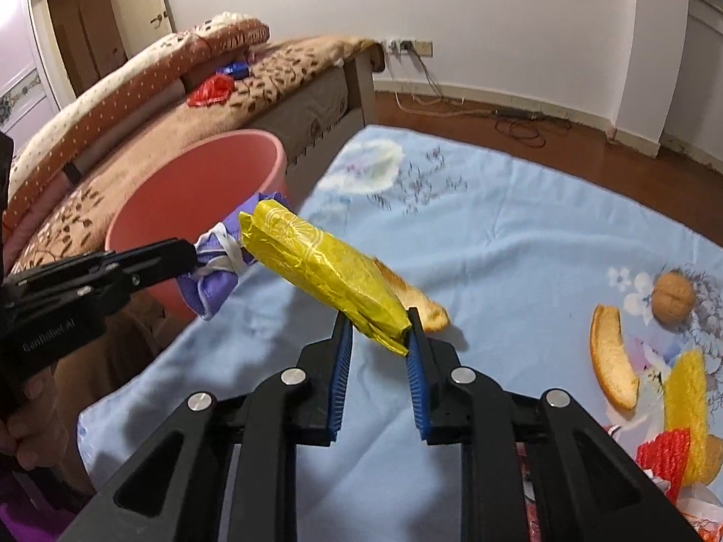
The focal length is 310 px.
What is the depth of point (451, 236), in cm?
23.7
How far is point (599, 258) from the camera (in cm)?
20.0
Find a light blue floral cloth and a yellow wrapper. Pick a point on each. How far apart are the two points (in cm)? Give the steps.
Light blue floral cloth: at (520, 247), depth ≈ 21.9 cm
Yellow wrapper: at (324, 265), depth ≈ 11.6 cm
Difference in the image plane ≈ 12.8 cm
Depth difference = 21.9 - 11.6 = 10.3 cm
Straight-line distance = sqrt(difference in the image plane^2 + depth difference^2) = sqrt(12.8^2 + 10.3^2) = 16.4 cm
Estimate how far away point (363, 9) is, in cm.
134.2
